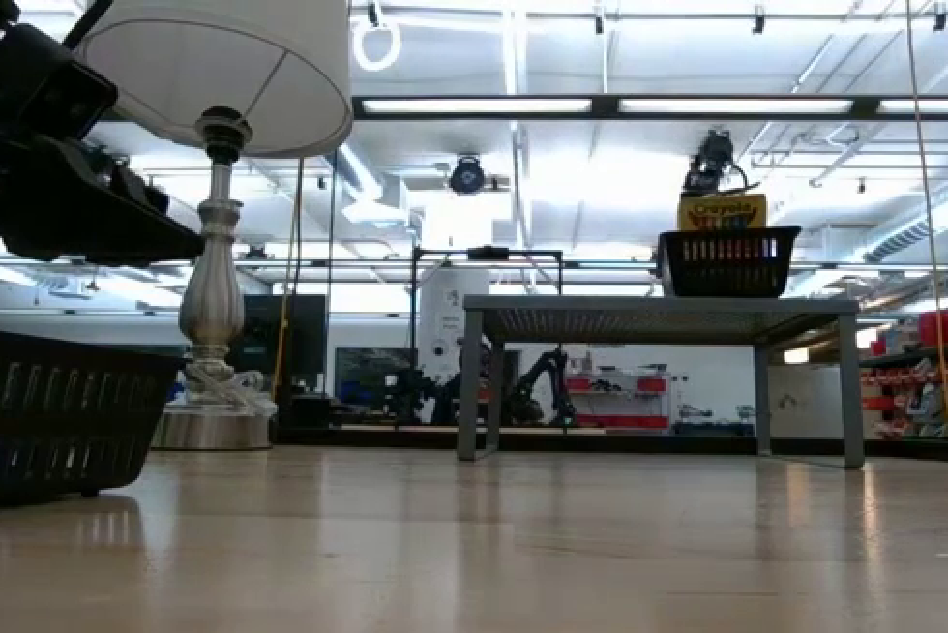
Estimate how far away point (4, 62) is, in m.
0.329
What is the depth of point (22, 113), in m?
0.334
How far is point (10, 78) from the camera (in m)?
0.329
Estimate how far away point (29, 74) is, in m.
0.329
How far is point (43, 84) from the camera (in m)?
0.333
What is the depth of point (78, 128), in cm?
37.3
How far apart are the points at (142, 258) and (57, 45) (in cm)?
11.8
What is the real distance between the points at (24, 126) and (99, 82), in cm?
4.8
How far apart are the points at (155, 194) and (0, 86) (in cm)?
11.7
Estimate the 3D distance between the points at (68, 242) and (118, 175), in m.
0.065
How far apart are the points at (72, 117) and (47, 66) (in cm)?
3.9
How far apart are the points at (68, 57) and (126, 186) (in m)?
0.070
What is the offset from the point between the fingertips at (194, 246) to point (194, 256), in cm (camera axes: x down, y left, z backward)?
0.4, 0.5, -1.0
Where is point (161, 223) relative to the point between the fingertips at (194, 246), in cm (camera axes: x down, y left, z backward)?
-1.0, 0.9, 1.7
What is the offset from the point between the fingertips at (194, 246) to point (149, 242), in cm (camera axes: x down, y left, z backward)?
0.1, 1.5, 1.8
